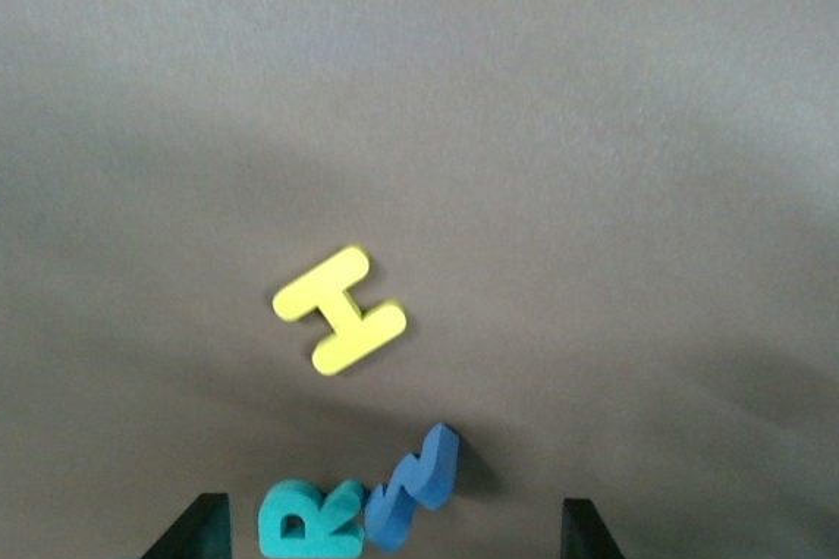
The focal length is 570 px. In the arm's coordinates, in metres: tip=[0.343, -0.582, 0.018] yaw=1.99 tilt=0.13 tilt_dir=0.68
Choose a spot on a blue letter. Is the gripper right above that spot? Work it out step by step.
Blue letter: pixel (412, 486)
Spot straight below the gripper: (397, 522)
Offset right in the picture: about 0.004 m
Offset up in the picture: about 0.012 m
Picture right, in the arm's axes = (cos(yaw), sin(yaw)) = (cos(1.99), sin(1.99)) = (-0.407, 0.913)
Picture up, in the arm's axes = (-sin(yaw), cos(yaw)) = (-0.913, -0.407)
Move = offset right * picture right + offset up * picture up = 0.004 * (-0.407, 0.913) + 0.012 * (-0.913, -0.407) = (-0.013, -0.001) m
Goal = tip + move = (0.343, -0.582) + (-0.013, -0.001) = (0.330, -0.583) m
Distance to move = sqrt((-0.013)^2 + (-0.001)^2) = 0.013 m
Lined up (within 0.02 m)? 0.013 < 0.02, so yes
